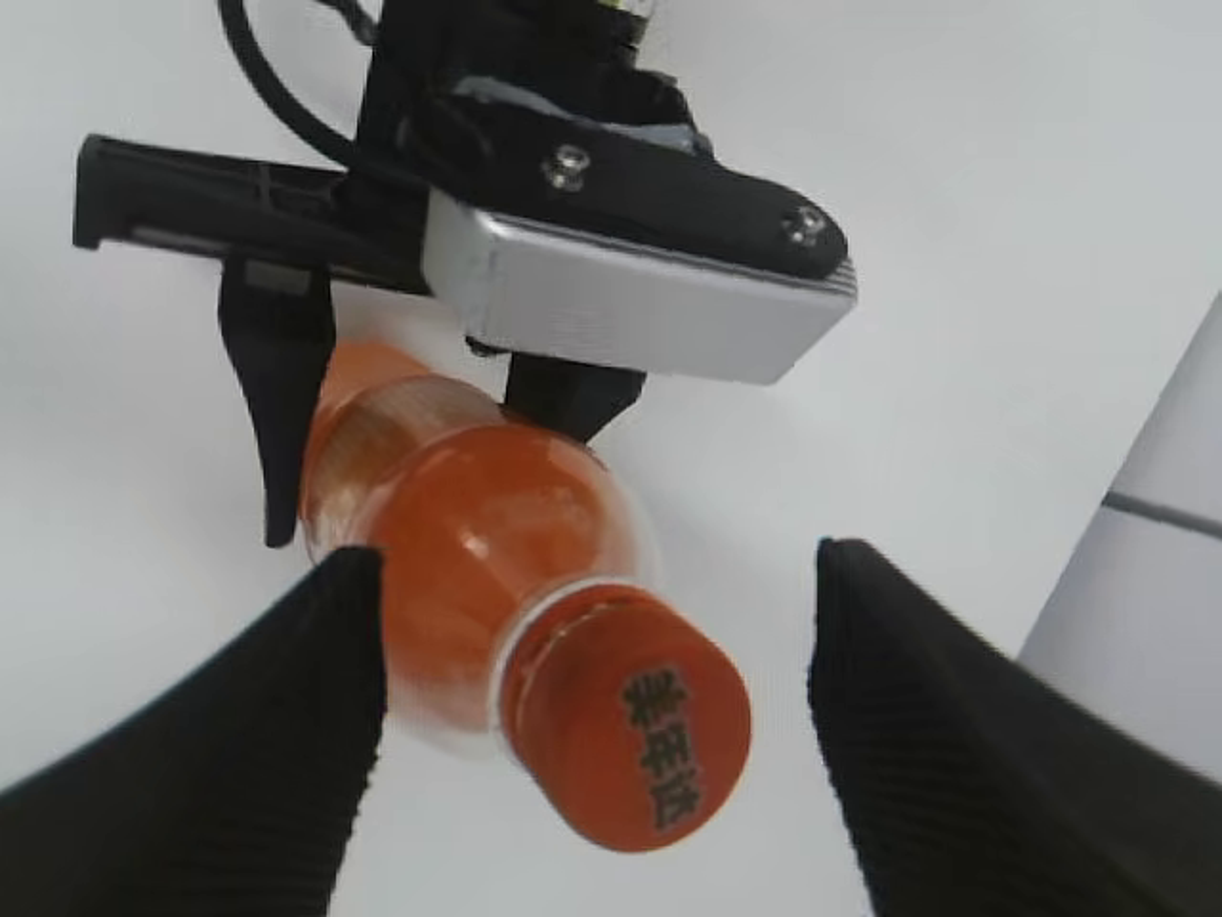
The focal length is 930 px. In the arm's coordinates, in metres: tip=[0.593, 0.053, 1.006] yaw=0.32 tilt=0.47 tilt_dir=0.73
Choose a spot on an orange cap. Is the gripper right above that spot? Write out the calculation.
Orange cap: at (625, 711)
Where the gripper would land: (606, 620)
Error right in the image ≈ -0.003 m
Error up in the image ≈ -0.006 m
Image right, in the arm's axes = (cos(yaw), sin(yaw)) = (cos(0.32), sin(0.32)) = (0.949, 0.315)
Image up, in the arm's axes = (-sin(yaw), cos(yaw)) = (-0.315, 0.949)
Move = error right * image right + error up * image up = -0.003 * (0.949, 0.315) + (-0.006) * (-0.315, 0.949) = (-0.001, -0.007) m
New position = tip + move = (0.593, 0.053) + (-0.001, -0.007) = (0.592, 0.046) m
Length of the move = sqrt((-0.001)^2 + (-0.007)^2) = 0.007 m
Lined up (within 0.02 m)? 0.007 < 0.02, so yes
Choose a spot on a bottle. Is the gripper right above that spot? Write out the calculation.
Bottle: at (524, 635)
Where the gripper would land: (606, 620)
Error right in the image ≈ -0.009 m
Error up in the image ≈ -0.003 m
Image right, in the arm's axes = (cos(yaw), sin(yaw)) = (cos(0.32), sin(0.32)) = (0.949, 0.315)
Image up, in the arm's axes = (-sin(yaw), cos(yaw)) = (-0.315, 0.949)
Move = error right * image right + error up * image up = -0.009 * (0.949, 0.315) + (-0.003) * (-0.315, 0.949) = (-0.008, -0.006) m
New position = tip + move = (0.593, 0.053) + (-0.008, -0.006) = (0.585, 0.047) m
Length of the move = sqrt((-0.008)^2 + (-0.006)^2) = 0.010 m
Lined up (within 0.02 m)? 0.010 < 0.02, so yes
